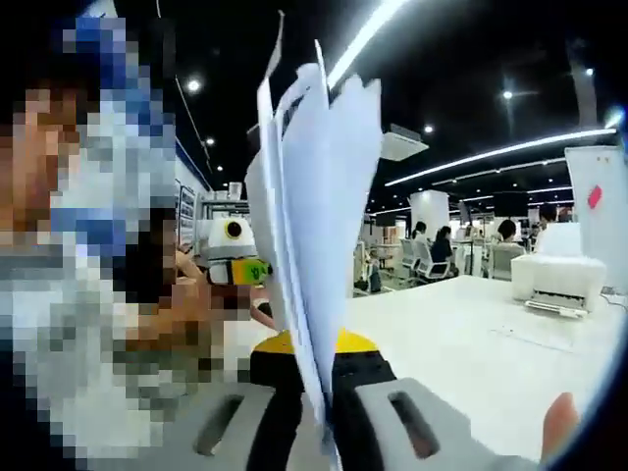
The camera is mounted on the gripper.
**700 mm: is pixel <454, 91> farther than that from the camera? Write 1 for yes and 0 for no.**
1

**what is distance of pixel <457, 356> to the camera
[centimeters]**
Approx. 26.8 cm.

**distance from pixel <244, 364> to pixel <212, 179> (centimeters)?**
Approx. 511.8 cm.

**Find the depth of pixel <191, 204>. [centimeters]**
Approx. 364.7 cm.

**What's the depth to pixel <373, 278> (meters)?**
Approx. 3.300 m.

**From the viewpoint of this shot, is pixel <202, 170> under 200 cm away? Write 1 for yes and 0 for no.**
0

